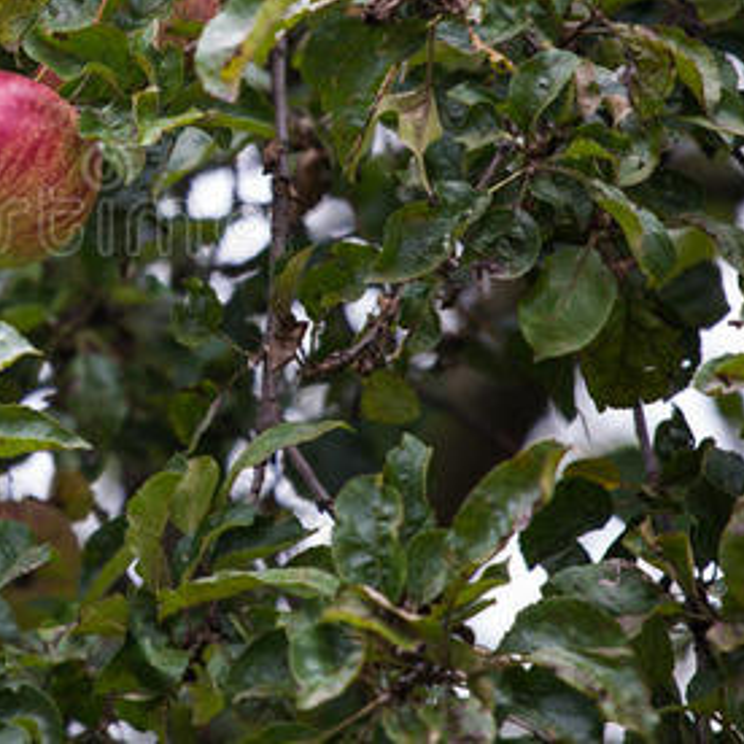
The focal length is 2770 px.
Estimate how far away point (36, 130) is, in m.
0.96
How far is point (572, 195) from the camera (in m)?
0.93
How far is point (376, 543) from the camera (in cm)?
86.5
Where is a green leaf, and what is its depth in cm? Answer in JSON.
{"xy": [249, 583], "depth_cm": 88.0}
